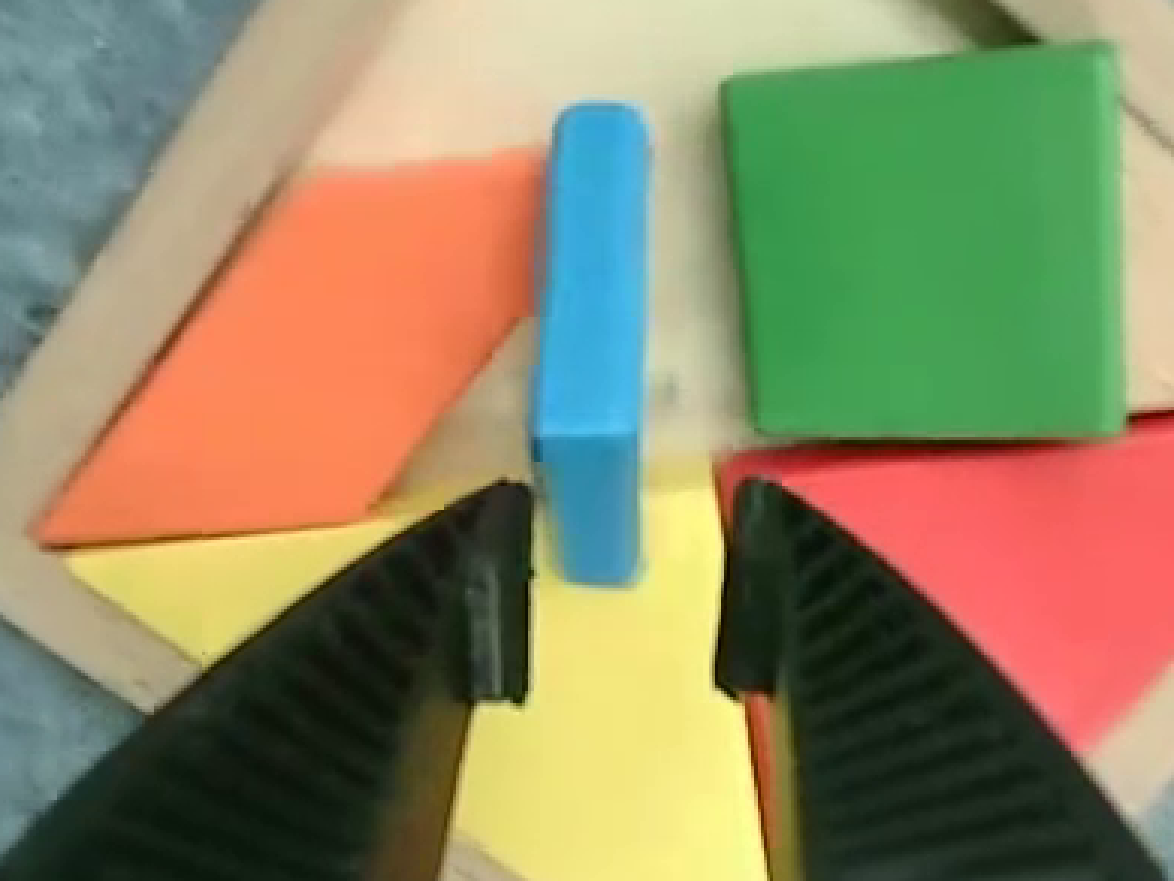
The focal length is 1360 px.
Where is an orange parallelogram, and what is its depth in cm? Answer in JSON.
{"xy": [327, 363], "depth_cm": 13.5}
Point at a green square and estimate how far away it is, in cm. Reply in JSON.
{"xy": [931, 248], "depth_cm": 12.5}
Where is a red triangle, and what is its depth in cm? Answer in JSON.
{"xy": [1103, 523], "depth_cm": 13.5}
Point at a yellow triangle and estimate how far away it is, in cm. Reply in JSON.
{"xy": [620, 752], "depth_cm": 14.3}
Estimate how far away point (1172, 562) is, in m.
0.136
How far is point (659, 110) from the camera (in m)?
0.134
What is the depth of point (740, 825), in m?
0.144
